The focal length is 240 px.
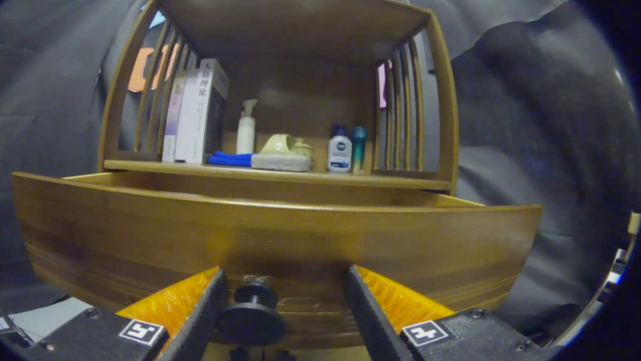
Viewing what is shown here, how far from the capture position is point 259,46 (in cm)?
53.6

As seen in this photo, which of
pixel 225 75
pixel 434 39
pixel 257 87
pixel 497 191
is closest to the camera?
pixel 434 39

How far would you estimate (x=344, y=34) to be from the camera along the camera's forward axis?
1.538ft

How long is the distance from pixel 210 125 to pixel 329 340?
0.507 meters

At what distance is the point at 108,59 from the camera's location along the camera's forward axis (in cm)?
71.6

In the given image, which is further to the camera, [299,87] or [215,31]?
[299,87]

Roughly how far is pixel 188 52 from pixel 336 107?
0.445 m

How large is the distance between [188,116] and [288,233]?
439mm

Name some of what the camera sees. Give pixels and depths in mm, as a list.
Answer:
- white pump bottle (246, 128): 569 mm
- wooden drawer (119, 241): 123 mm
- countertop stand upright books (197, 114): 442 mm
- teal bottle (358, 147): 649 mm

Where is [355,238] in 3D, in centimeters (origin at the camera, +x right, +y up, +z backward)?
(2.3, -4.1, -14.7)

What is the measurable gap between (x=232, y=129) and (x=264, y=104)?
11.8cm

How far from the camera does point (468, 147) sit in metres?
0.830

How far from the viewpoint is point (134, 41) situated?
0.777 ft

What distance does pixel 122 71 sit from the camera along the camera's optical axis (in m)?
0.237

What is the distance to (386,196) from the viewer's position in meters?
0.373

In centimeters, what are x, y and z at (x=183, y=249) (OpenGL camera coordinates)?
(-8.7, -5.2, -13.2)

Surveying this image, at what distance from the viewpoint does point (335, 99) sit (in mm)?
648

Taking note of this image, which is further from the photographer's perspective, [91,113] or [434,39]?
[91,113]
